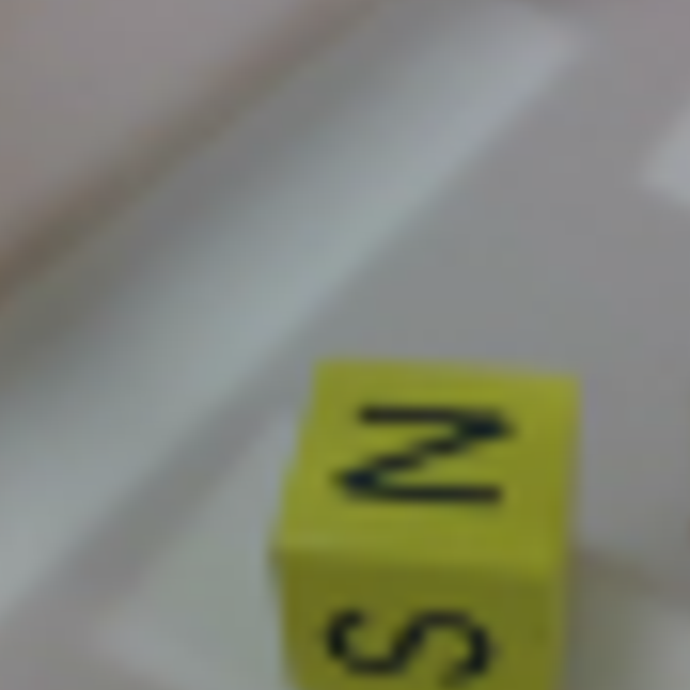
Straight-line distance, the surface at column 274, row 243 to the surface at column 86, row 556: 6.9 centimeters.
Of the surface at column 399, row 337 and the surface at column 462, row 23, the more distant from the viewpoint is the surface at column 462, row 23.
Between the surface at column 446, row 23 and the surface at column 164, row 290, the greater distance from the camera belongs to the surface at column 446, row 23.
The surface at column 86, row 556 has a depth from the camera of 23.6 centimeters.
The distance from the camera to the surface at column 274, row 243 comes out to 28.0 centimeters.
The distance separating the surface at column 462, row 23 and the surface at column 164, row 290 is roughly 8.8 centimeters.
A straight line from the surface at column 321, row 305 to the surface at column 399, row 337 would be 1.4 centimeters long.
